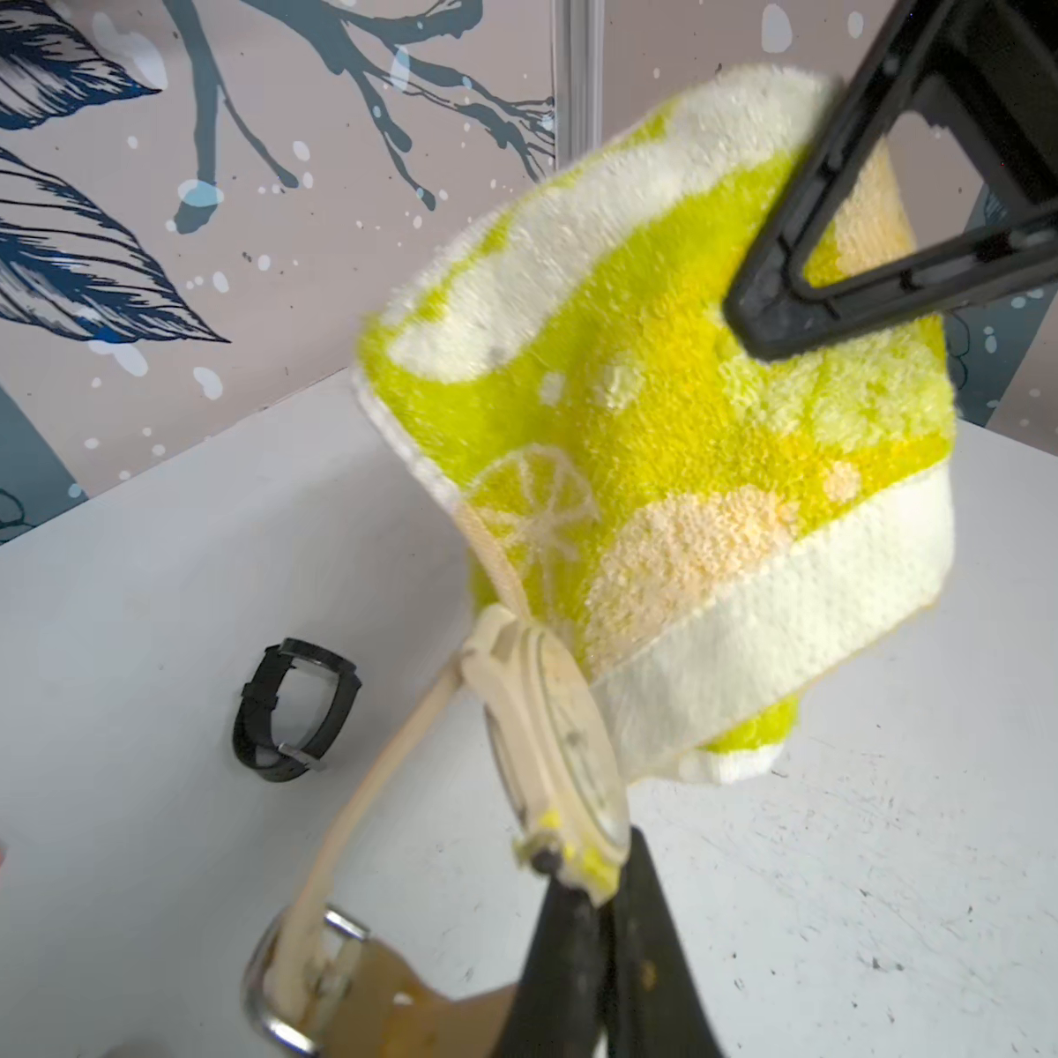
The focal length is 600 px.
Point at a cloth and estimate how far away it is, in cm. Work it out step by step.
Location: (693, 501)
Edges: (556, 178), (855, 651)
Span in the image = √((855 − 556)² + (651 − 178)²) = 560 px
Actual span ≈ 11.1 cm
Depth = focal length × actual span / span in the image = 600 × 11.1 / 560 = 11.9 cm
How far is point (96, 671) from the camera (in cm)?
33.6
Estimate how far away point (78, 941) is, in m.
0.251
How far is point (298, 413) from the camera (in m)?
0.504
